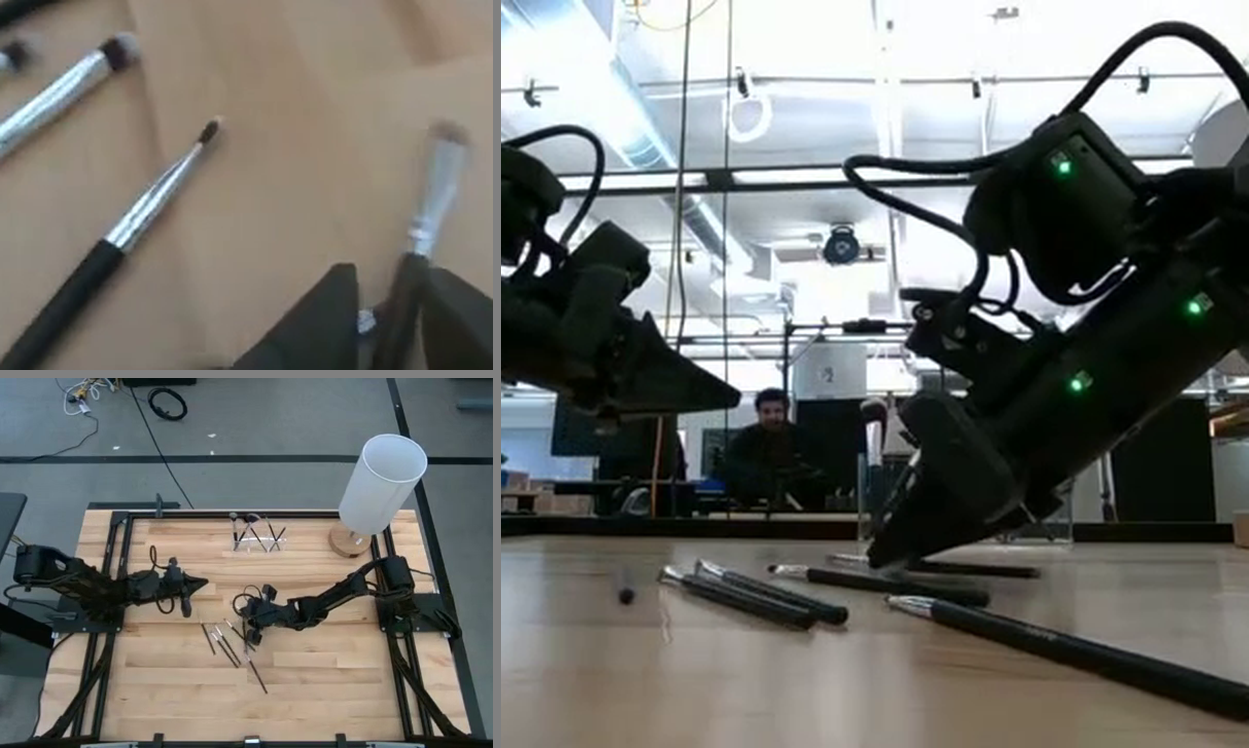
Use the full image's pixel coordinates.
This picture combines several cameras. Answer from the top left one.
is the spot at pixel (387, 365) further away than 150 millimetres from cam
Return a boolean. false
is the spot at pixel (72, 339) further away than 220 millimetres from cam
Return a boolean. false
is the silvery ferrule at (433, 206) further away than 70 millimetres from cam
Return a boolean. true
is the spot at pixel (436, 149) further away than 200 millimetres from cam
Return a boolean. false
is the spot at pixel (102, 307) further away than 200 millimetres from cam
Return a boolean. false
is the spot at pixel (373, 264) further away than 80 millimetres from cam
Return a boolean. true
